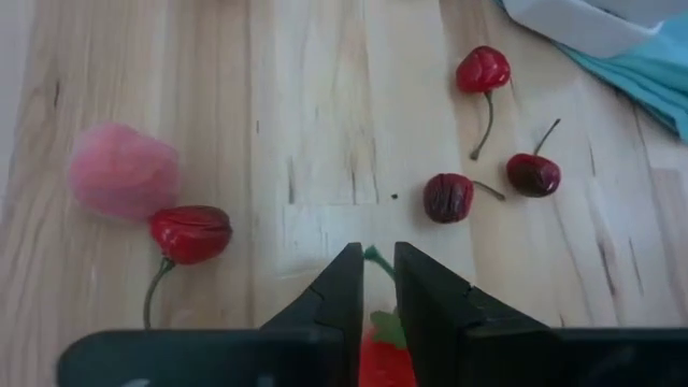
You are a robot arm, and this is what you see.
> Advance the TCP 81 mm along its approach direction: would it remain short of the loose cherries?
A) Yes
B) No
B
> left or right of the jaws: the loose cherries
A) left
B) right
B
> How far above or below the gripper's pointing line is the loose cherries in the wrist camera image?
up 5 mm
